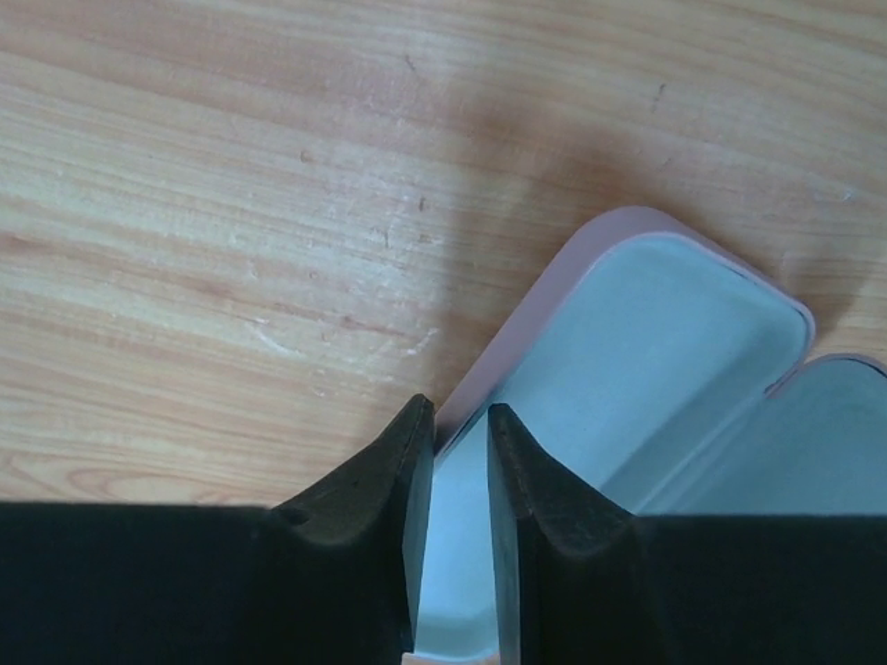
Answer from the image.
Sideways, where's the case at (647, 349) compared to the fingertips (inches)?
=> The lateral move that lines the hand up with the case at (647, 349) is 1.9in to the right.
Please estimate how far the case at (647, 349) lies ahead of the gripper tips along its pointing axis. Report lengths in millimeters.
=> Along the tool axis, the case at (647, 349) sits beyond the tool tip by 16mm.
